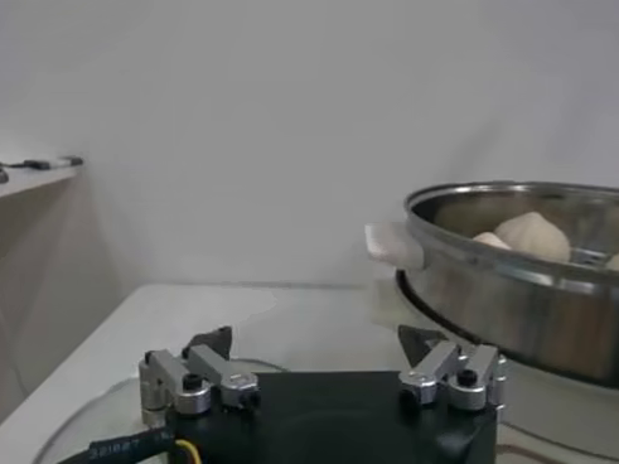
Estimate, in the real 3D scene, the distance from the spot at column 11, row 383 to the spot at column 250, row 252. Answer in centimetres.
Approximately 56.5 centimeters
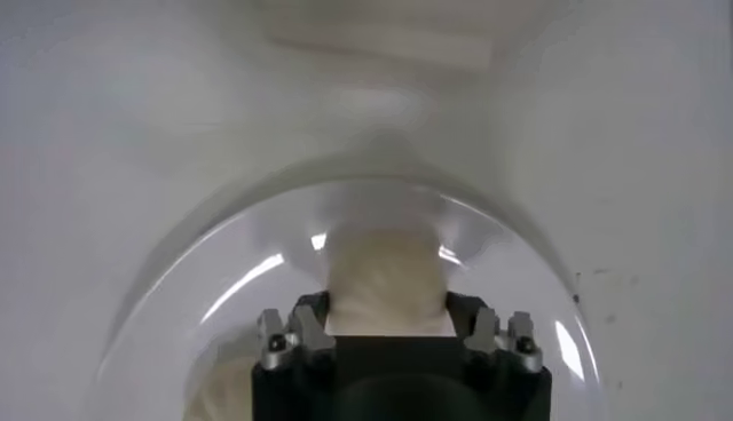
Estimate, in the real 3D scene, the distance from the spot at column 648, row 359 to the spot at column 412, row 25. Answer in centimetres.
Approximately 30.5 centimeters
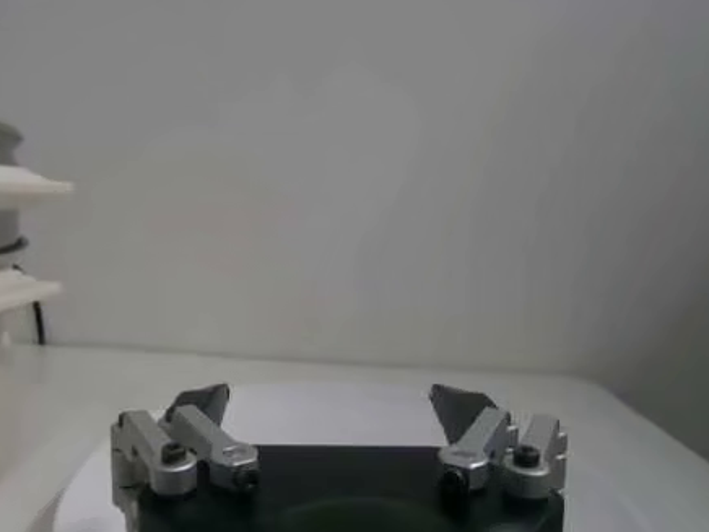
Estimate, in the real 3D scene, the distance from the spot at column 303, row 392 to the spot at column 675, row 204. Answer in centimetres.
Approximately 45.7 centimeters
